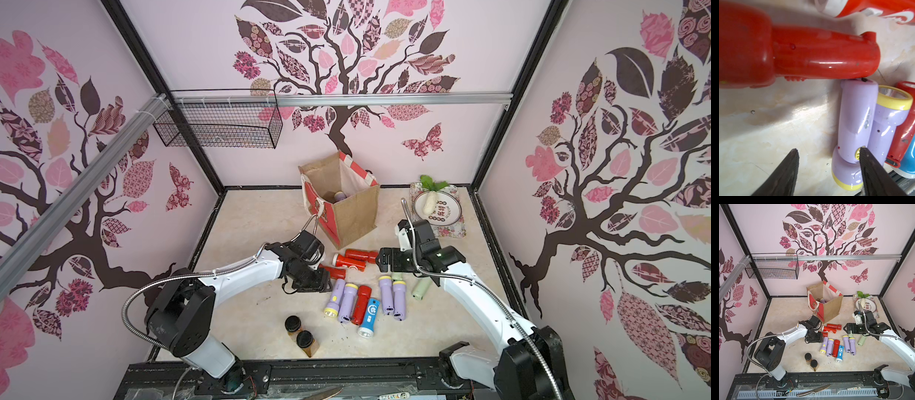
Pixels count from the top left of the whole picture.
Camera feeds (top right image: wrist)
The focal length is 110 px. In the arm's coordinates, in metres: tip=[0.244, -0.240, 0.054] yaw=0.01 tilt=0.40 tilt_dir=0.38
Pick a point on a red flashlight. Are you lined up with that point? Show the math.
Red flashlight: pixel (789, 56)
Spot straight below the gripper: (815, 126)
Offset right in the image ≈ -0.024 m
Offset up in the image ≈ 0.077 m
Image right, in the arm's axes = (cos(yaw), sin(yaw)) = (cos(0.01), sin(0.01)) = (1.000, 0.010)
Image up, in the arm's axes = (-sin(yaw), cos(yaw)) = (-0.010, 1.000)
Move = offset right × image right + offset up × image up = -0.024 × (1.000, 0.010) + 0.077 × (-0.010, 1.000) = (-0.025, 0.077) m
Target = tip + move = (0.244, -0.240) + (-0.025, 0.077) = (0.219, -0.163) m
Length of the move = √((-0.025)² + 0.077²) = 0.081 m
Lined up (within 0.02 m)? 0.081 ≥ 0.02, so no
